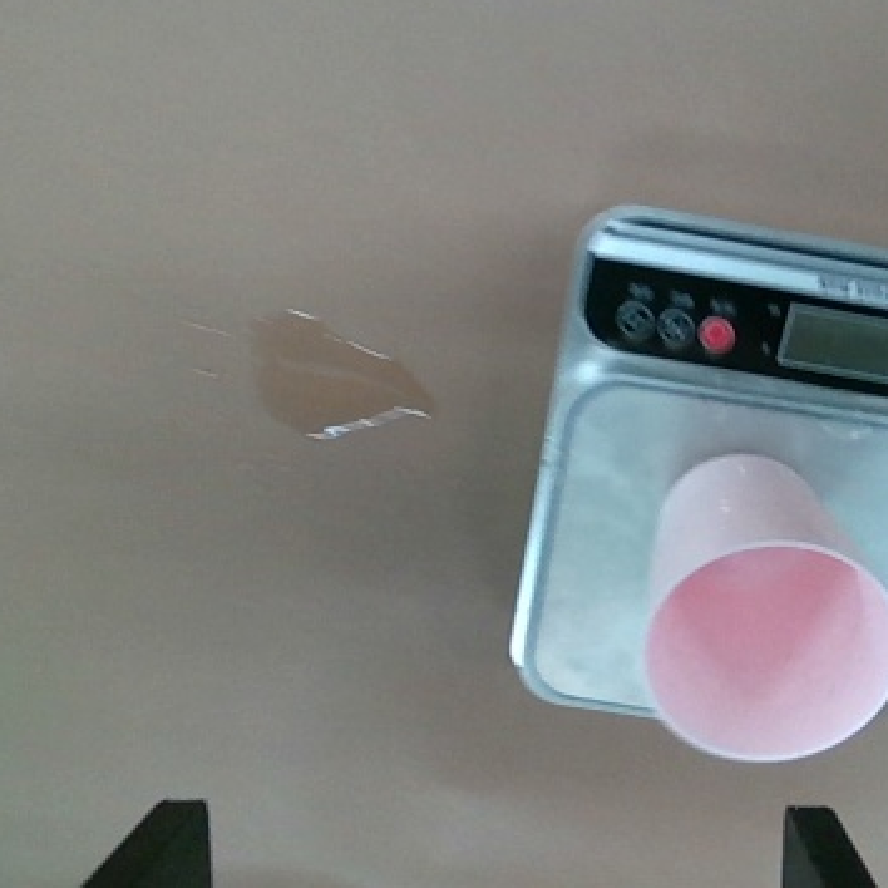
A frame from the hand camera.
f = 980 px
A string stretched from the small wet brown spill at x=329, y=387 to the scale at x=718, y=337 would measure fifteen centimetres.
The real-world length of the small wet brown spill at x=329, y=387 comes to approximately six centimetres.
The depth at the small wet brown spill at x=329, y=387 is thirty-eight centimetres.
From the lens, the scale at x=718, y=337 is about thirty-four centimetres away.
